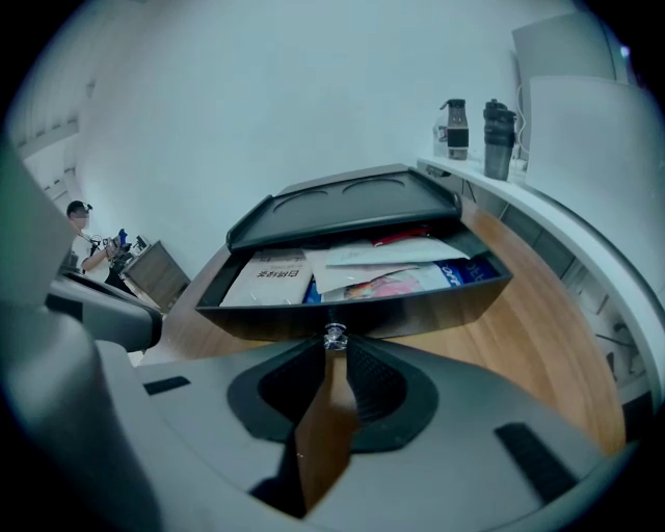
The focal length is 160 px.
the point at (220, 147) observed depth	62.2 centimetres
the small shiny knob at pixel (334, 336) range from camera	11.0 centimetres
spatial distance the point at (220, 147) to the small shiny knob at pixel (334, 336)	104.4 centimetres
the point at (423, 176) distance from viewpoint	16.7 centimetres
